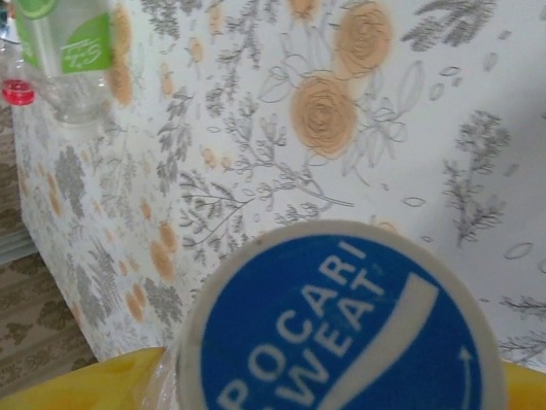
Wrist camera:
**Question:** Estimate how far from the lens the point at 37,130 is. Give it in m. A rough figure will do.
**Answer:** Around 0.57 m

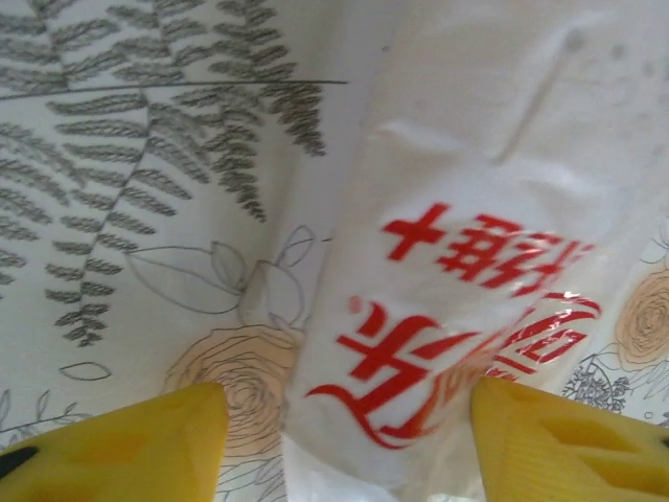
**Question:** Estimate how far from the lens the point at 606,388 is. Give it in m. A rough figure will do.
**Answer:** Around 0.15 m

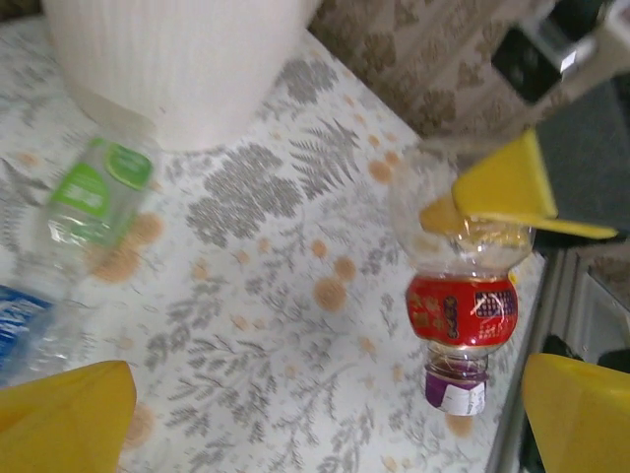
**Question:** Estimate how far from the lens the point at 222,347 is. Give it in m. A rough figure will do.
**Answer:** Around 0.35 m

